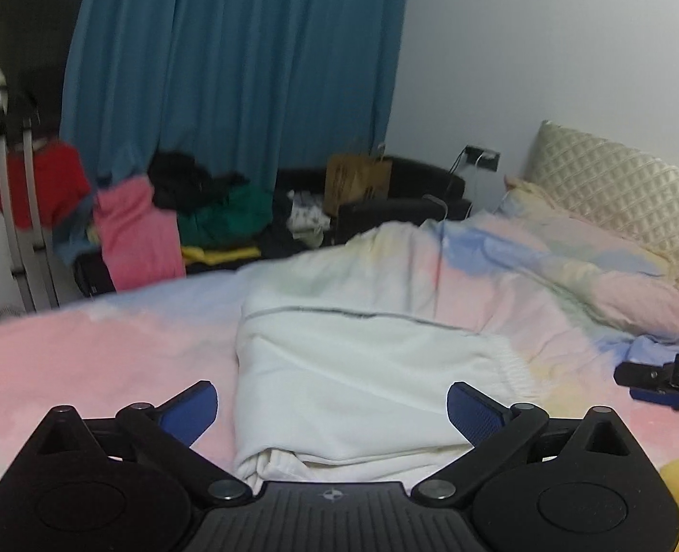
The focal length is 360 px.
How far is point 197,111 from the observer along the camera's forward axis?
136.0 centimetres

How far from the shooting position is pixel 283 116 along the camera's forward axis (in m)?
1.538

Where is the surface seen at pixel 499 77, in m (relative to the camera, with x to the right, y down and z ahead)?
(0.713, -0.900, 1.315)

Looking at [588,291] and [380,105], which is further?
[380,105]

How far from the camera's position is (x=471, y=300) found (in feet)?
2.267

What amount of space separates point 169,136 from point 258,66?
0.509 m

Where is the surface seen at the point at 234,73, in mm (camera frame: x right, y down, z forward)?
(-456, -902, 1360)

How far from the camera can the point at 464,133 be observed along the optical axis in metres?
1.517

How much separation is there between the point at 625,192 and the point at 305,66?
1.470m

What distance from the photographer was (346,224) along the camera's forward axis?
114.8cm

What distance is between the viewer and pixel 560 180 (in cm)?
115.9

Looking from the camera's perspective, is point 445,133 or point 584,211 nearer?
point 584,211

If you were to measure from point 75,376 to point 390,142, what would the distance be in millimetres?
1835

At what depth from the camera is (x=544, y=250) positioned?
88.6 cm

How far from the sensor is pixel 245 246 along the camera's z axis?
44.12 inches

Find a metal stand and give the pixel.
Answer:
(7, 203)

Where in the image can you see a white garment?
(354, 377)

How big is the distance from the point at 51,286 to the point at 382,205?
125.2cm

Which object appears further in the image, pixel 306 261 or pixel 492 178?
pixel 492 178
